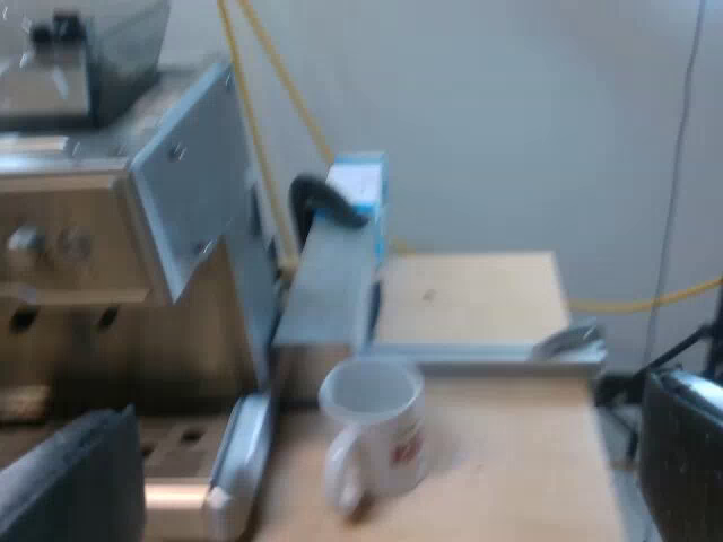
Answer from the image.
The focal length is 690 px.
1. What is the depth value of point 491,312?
Close to 79.7cm.
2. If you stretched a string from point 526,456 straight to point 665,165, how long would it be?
Close to 80.2cm.
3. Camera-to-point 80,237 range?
Roughly 42.6cm from the viewpoint.
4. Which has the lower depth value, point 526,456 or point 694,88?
Going with point 526,456.
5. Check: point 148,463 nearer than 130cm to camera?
Yes
